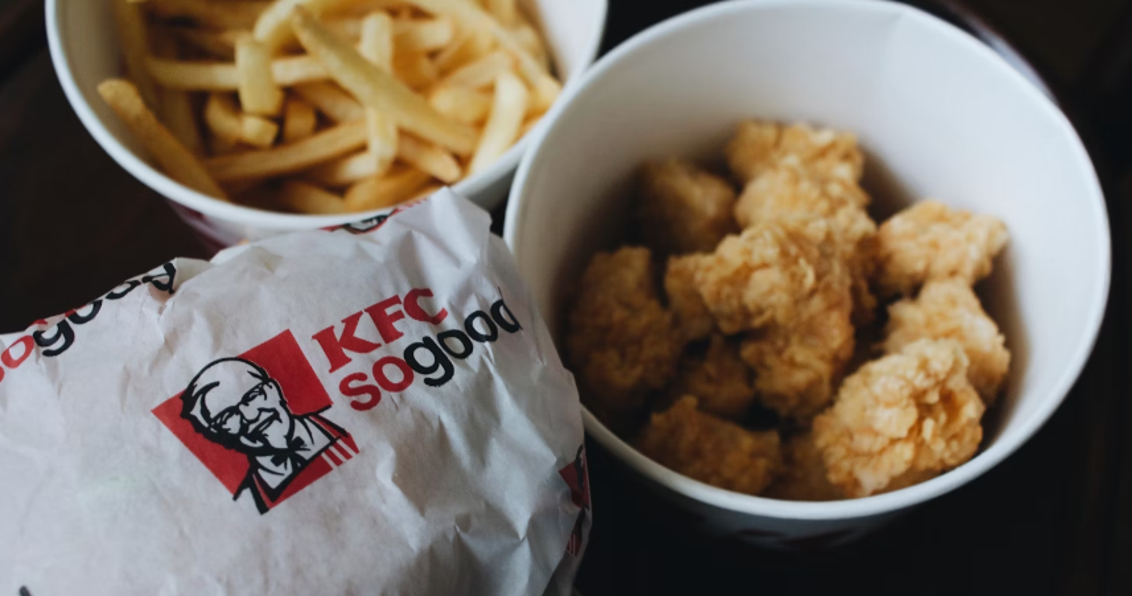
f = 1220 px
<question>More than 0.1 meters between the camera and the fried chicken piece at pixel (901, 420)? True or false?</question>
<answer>True.</answer>
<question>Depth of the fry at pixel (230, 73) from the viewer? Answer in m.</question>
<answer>0.317 meters.</answer>
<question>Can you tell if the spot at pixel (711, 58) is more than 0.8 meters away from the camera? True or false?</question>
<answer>False.</answer>
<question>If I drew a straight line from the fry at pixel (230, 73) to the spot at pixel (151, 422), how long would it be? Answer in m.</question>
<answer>0.145 meters.</answer>
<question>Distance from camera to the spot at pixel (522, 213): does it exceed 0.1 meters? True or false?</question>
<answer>True.</answer>
